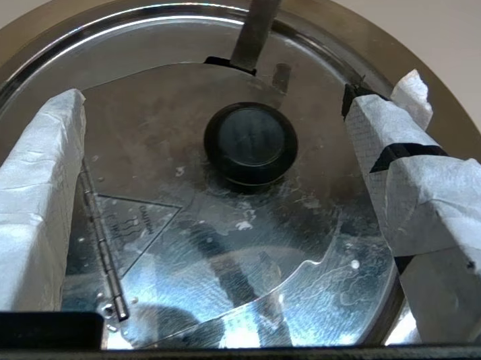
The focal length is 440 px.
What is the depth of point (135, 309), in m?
0.18
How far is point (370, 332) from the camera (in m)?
0.17
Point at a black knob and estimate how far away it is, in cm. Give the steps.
Pixel: (251, 138)
Edge pixels: (219, 111), (282, 174)
Size in the image = √((282 − 219)² + (174 − 111)²) = 89 px
Physical size ≈ 4.1 cm
Distance = focal length × physical size ÷ size in the image = 440 × 4.1 ÷ 89 = 20.3 cm
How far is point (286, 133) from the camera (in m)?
0.20
